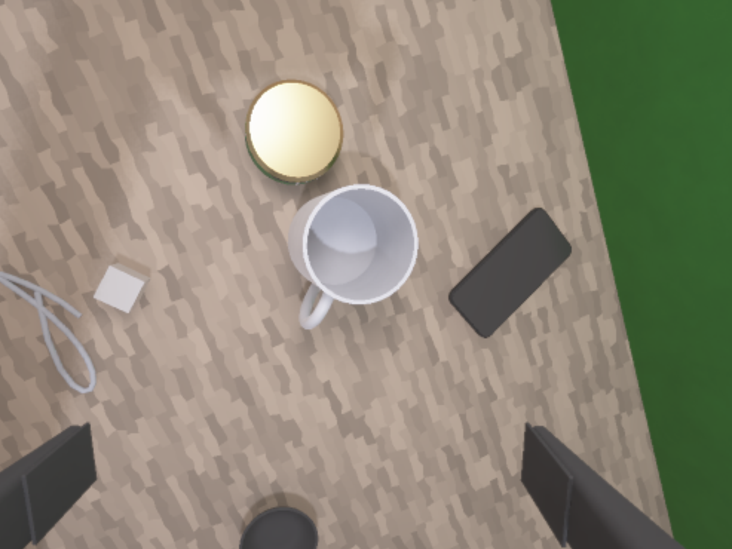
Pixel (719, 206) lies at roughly 63 cm from the camera.
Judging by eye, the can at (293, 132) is 40 cm from the camera.
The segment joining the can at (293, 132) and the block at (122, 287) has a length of 19 cm.
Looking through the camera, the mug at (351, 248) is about 46 cm away.
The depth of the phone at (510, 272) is 50 cm.
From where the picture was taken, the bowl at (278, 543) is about 47 cm away.
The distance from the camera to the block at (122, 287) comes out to 38 cm.
